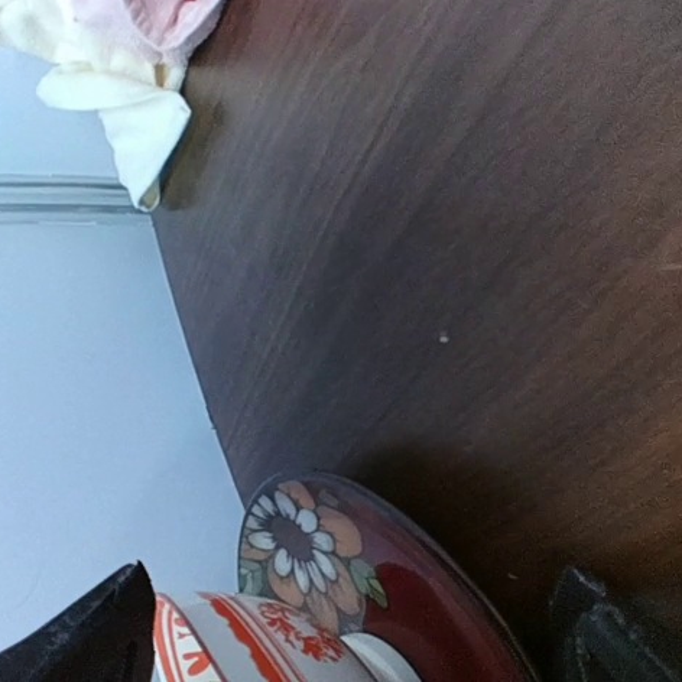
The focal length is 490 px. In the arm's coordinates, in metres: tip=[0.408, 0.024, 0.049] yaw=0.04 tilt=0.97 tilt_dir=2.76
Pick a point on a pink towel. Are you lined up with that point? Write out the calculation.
Pink towel: pixel (161, 23)
Going straight down, the gripper lands at: (449, 561)
Error right in the image ~ -0.165 m
Error up in the image ~ 0.217 m
Image right, in the arm's axes = (cos(yaw), sin(yaw)) = (cos(0.04), sin(0.04)) = (0.999, 0.040)
Image up, in the arm's axes = (-sin(yaw), cos(yaw)) = (-0.040, 0.999)
Move = error right * image right + error up * image up = -0.165 * (0.999, 0.040) + 0.217 * (-0.040, 0.999) = (-0.174, 0.210) m
New position = tip + move = (0.408, 0.024) + (-0.174, 0.210) = (0.234, 0.234) m
Length of the move = sqrt((-0.174)**2 + 0.210**2) = 0.273 m
Lined up (within 0.02 m)? 0.273 >= 0.02, so no
